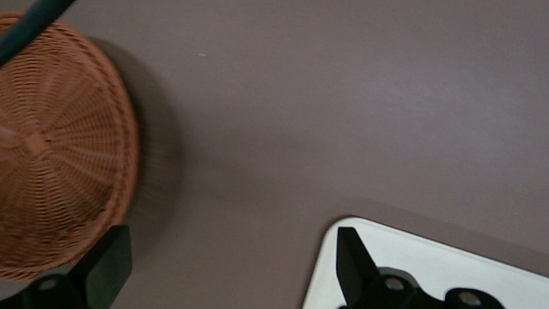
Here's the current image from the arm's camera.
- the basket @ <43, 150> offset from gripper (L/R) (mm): 244 left
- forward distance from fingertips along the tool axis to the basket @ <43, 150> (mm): 247
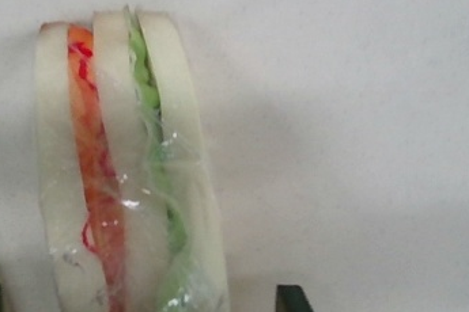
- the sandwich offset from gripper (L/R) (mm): 3 left
